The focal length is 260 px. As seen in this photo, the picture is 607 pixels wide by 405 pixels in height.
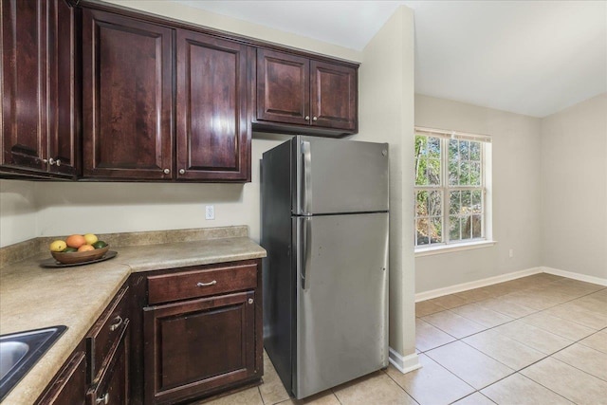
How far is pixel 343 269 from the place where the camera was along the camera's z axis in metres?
1.71

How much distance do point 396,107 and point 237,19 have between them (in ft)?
4.50

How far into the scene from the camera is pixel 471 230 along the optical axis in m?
3.68

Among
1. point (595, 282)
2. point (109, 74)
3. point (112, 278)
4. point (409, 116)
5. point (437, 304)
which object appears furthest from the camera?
point (595, 282)

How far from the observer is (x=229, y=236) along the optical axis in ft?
7.19

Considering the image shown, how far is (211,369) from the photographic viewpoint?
62.5 inches

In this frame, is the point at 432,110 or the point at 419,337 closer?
the point at 419,337

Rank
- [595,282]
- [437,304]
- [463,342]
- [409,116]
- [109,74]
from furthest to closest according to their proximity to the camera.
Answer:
[595,282]
[437,304]
[463,342]
[409,116]
[109,74]

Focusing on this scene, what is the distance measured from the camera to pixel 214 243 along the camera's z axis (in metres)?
1.96

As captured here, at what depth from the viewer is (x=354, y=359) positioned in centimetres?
176

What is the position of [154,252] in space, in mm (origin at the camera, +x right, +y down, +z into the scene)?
(-947, 319, 1679)

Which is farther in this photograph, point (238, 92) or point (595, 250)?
point (595, 250)

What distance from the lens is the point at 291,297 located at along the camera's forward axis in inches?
65.1

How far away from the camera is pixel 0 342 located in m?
0.69

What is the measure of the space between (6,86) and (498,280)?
16.4 ft

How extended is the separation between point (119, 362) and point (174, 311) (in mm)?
323

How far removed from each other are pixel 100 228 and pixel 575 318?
4410mm

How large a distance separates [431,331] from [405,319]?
2.56 feet

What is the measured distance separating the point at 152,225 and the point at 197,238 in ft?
1.12

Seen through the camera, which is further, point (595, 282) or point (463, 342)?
point (595, 282)

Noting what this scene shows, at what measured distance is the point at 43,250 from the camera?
1.70 meters

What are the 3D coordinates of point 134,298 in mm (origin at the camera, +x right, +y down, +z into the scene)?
(-900, 509, 1408)

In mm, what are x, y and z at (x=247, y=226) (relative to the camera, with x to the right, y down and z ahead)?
(-480, 202, 2254)
